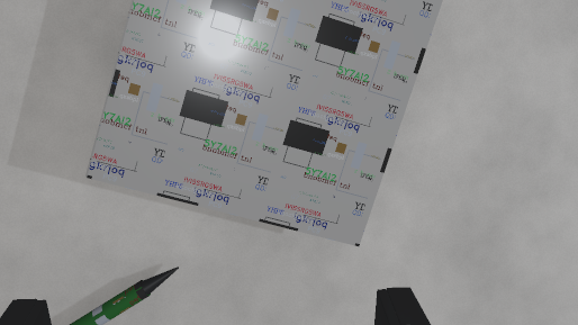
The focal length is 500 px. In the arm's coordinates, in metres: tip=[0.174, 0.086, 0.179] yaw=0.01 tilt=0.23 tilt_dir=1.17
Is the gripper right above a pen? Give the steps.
Pen: pixel (109, 309)
Going straight down, the gripper lands at: (207, 172)
Offset right in the image ~ -0.055 m
Offset up in the image ~ -0.076 m
Image right, in the arm's axes = (cos(yaw), sin(yaw)) = (cos(0.01), sin(0.01)) = (1.000, 0.010)
Image up, in the arm's axes = (-sin(yaw), cos(yaw)) = (-0.010, 1.000)
Move = offset right * image right + offset up * image up = -0.055 * (1.000, 0.010) + (-0.076) * (-0.010, 1.000) = (-0.054, -0.077) m
Goal = tip + move = (0.174, 0.086) + (-0.054, -0.077) = (0.120, 0.009) m
Length of the move = sqrt((-0.054)**2 + (-0.077)**2) = 0.094 m
Lined up (within 0.02 m)? 0.094 >= 0.02, so no
